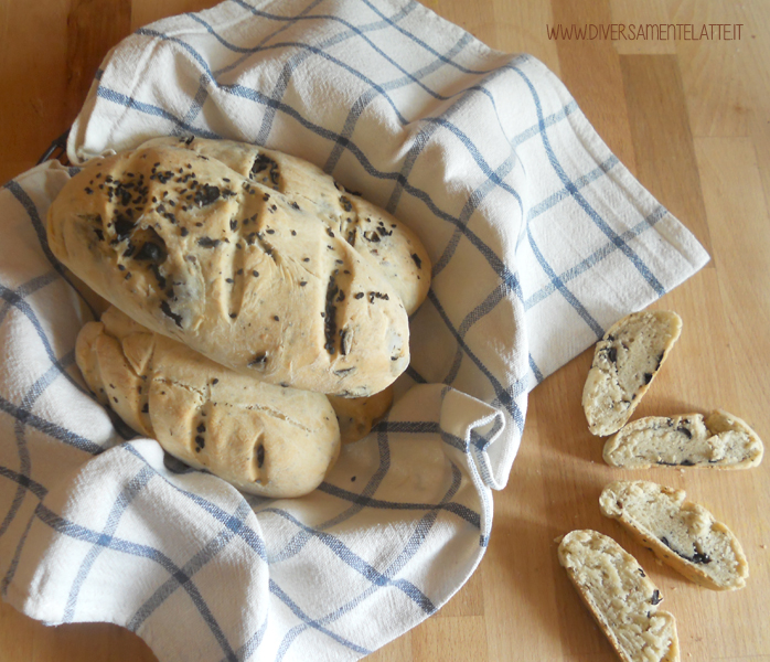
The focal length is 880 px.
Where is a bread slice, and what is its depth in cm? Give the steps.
Pixel: (685, 442)
Edges: (605, 445), (761, 441)
Apparent size = √((761 − 605)² + (445 − 441)²) = 156 px
Physical size ≈ 10.5 cm
Depth = focal length × physical size / apparent size = 880 × 10.5 / 156 = 59.2 cm
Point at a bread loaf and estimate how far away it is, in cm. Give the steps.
Pixel: (230, 269)
Edges: (64, 187), (408, 359)
Apparent size = √((408 − 64)² + (359 − 187)²) = 385 px
Physical size ≈ 21.0 cm
Depth = focal length × physical size / apparent size = 880 × 21.0 / 385 = 48.0 cm
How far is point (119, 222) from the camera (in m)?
0.481
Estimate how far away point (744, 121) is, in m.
0.658
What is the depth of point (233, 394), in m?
0.508
